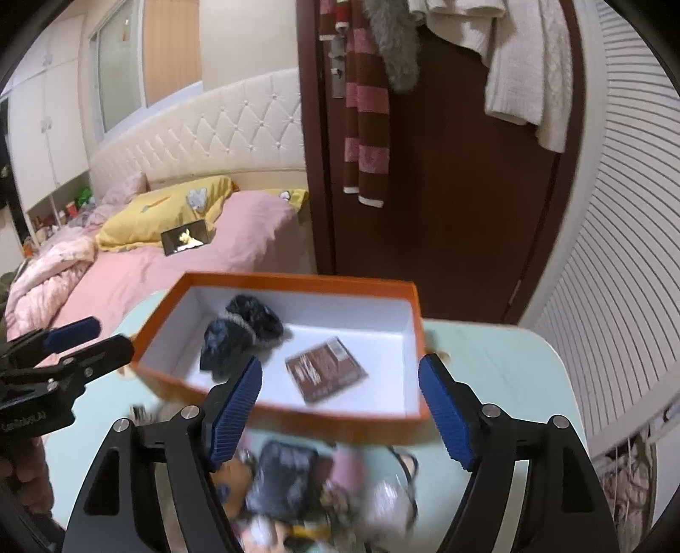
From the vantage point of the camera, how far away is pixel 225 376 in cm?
22.2

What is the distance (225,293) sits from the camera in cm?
26.8

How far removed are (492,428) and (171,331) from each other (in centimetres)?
28.1

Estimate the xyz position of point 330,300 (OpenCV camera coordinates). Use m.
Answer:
(-0.008, 0.015, 0.260)

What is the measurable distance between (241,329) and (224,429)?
0.180 meters

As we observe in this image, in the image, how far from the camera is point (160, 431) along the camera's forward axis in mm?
58

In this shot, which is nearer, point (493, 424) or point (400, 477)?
point (493, 424)

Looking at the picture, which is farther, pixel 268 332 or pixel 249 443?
pixel 268 332

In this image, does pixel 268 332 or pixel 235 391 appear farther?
pixel 268 332

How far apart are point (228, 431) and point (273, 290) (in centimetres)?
19.9

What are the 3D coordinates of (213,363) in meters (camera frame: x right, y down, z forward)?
(-0.117, 0.073, 0.218)

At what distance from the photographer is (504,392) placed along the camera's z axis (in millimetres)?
197

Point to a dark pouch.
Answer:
(282, 474)

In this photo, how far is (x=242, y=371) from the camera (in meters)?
0.092

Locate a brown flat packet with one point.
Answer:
(324, 368)

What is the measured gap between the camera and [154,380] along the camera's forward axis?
0.175 metres

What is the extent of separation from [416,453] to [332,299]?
0.163m

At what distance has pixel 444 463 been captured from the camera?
158mm

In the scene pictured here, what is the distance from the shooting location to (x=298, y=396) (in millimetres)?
218
